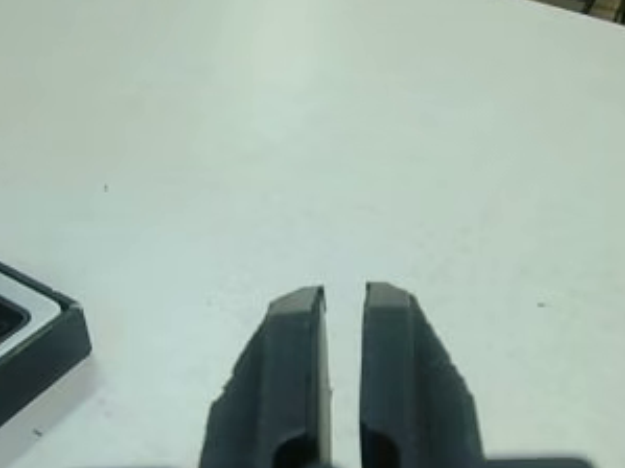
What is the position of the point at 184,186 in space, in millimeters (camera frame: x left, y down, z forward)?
(59, -21, 297)

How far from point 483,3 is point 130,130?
0.366 m

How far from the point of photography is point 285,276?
0.251 metres

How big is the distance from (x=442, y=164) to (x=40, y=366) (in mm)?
225

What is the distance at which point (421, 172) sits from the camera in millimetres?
328

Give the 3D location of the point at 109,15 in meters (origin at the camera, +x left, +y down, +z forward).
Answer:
(0.139, -0.149, 0.462)

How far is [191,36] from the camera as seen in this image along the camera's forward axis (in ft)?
1.457

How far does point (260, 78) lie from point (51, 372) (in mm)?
255

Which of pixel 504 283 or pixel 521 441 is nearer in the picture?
pixel 521 441

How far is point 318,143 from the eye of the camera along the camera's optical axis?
13.54 inches

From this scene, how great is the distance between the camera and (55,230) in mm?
263

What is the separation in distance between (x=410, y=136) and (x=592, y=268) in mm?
130

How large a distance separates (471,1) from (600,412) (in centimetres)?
45.1

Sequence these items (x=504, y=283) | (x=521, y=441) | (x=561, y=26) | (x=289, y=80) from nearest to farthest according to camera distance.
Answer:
1. (x=521, y=441)
2. (x=504, y=283)
3. (x=289, y=80)
4. (x=561, y=26)

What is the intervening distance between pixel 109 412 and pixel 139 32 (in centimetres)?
31.8

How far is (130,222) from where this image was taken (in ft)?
0.894

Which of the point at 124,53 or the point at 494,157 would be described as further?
the point at 124,53

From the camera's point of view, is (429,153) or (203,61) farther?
(203,61)

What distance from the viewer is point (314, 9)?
513mm

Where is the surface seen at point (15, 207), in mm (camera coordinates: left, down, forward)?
(125, -10, 273)

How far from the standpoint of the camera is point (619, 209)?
1.031ft

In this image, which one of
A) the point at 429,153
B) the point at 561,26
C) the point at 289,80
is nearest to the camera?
the point at 429,153

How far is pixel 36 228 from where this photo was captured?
263mm
